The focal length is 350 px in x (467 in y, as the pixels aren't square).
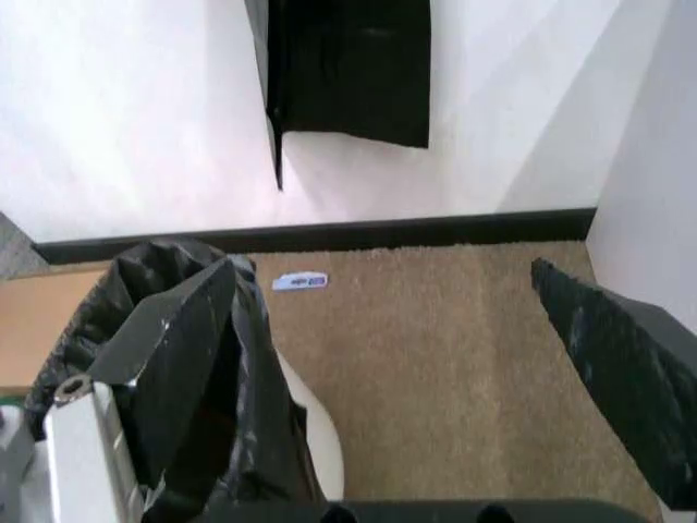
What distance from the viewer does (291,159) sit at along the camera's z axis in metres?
0.56

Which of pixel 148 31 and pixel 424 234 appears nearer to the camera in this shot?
pixel 148 31

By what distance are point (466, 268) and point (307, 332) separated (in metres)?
0.29

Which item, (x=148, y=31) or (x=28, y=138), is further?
(x=28, y=138)

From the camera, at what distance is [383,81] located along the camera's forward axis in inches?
16.86

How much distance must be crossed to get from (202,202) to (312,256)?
0.22 metres

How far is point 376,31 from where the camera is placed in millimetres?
394

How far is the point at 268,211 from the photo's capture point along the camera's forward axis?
0.65 meters

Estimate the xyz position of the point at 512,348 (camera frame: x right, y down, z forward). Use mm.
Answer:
(256, 99, 536)

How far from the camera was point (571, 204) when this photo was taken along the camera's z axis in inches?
22.01

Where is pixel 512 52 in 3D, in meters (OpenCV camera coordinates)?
(0.204, -0.190, 0.426)

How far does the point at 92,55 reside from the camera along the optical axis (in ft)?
1.55

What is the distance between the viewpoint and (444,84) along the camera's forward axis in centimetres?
45.9

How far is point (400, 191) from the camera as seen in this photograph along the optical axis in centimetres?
58.5

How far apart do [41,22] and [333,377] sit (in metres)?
0.54

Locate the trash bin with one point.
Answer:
[318, 442]

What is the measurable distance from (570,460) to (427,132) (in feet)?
1.20

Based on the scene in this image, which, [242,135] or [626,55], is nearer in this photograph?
[626,55]
